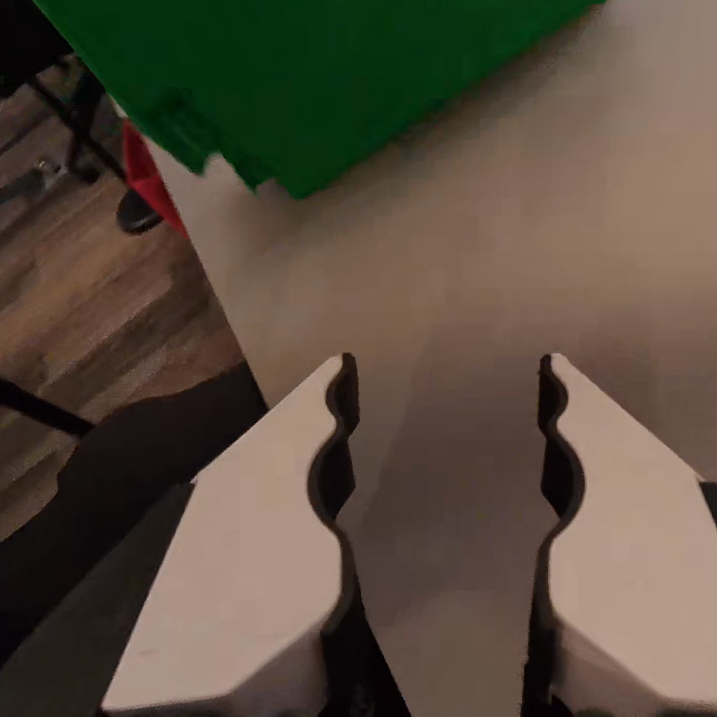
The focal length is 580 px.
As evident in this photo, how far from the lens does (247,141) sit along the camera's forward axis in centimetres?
21.8

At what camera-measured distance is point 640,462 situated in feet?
0.291

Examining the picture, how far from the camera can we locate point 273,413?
4.39 inches

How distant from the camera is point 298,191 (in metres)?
0.236

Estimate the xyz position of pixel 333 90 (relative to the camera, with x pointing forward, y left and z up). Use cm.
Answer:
(20.2, 0.5, 8.5)

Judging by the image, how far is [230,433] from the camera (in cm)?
39.5

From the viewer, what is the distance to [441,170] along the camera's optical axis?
1.298ft

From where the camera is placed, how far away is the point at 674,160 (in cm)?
30.6

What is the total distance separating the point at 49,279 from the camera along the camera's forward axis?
6.998ft

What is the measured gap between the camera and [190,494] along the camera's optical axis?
92 millimetres
